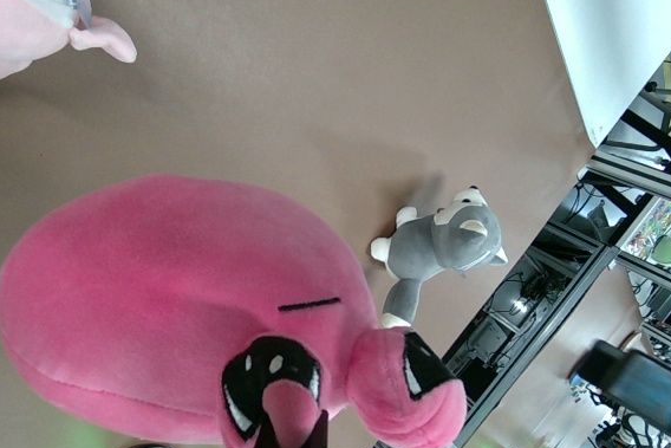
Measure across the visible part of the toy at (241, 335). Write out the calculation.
Real size ~ 19.6 cm
Endpoints: (26, 233), (454, 437)
Size in the image = sqrt((454 - 26)**2 + (437 - 233)**2) = 474 px
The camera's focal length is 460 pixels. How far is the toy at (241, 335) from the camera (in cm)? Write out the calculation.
Depth = focal length * real size / size in the image = 460 * 19.6 / 474 = 19.0 cm
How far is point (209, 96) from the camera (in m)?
0.490
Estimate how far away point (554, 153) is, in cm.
97.0
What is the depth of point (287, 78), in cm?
53.3
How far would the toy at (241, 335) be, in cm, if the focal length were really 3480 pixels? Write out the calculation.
Depth = focal length * real size / size in the image = 3480 * 19.6 / 474 = 143.9 cm
